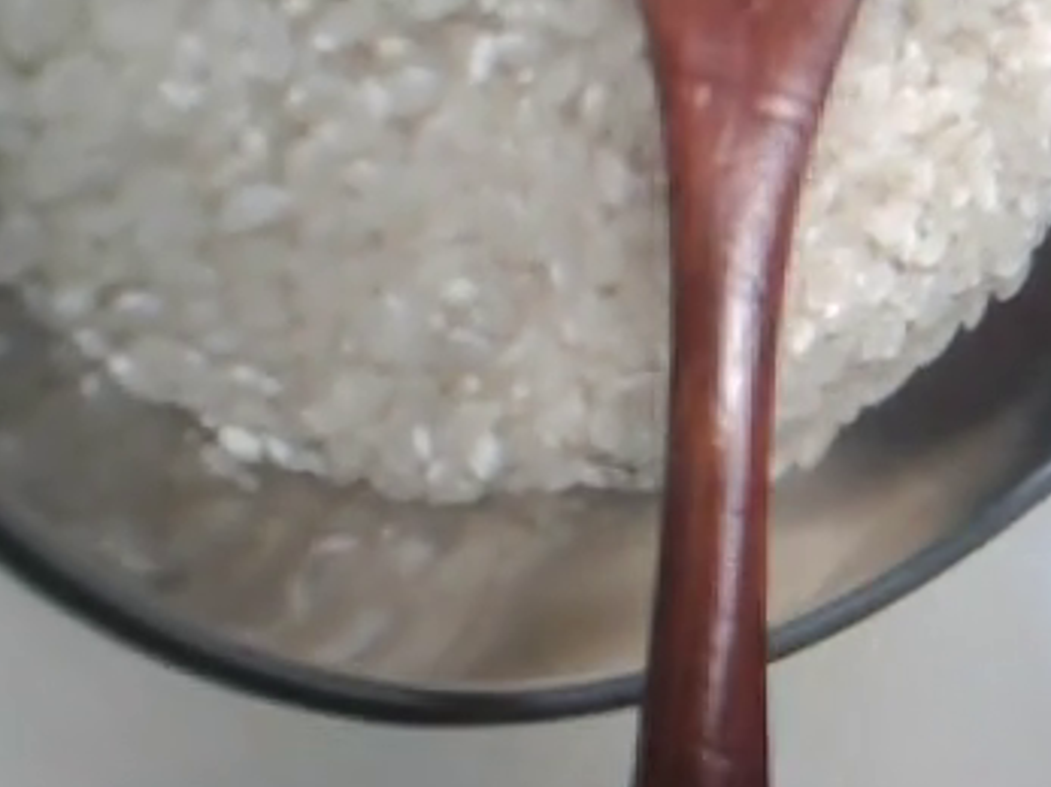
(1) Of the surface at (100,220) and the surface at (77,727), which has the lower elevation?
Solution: the surface at (77,727)
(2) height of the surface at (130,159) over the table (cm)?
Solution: about 4.3 centimetres
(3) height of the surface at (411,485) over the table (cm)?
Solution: about 4.5 centimetres
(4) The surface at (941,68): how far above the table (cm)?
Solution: about 4.1 centimetres
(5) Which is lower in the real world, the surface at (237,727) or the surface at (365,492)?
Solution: the surface at (237,727)
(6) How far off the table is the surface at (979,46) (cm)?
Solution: about 4.1 centimetres
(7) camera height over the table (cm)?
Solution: about 13.8 centimetres
